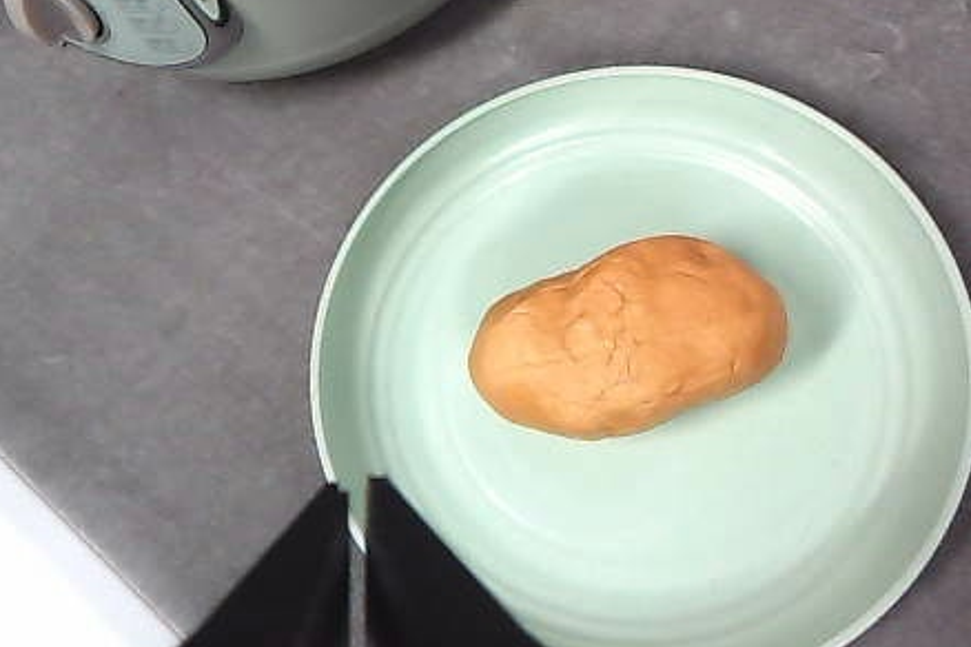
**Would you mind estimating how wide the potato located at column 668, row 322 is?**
It measures about 5.1 centimeters.

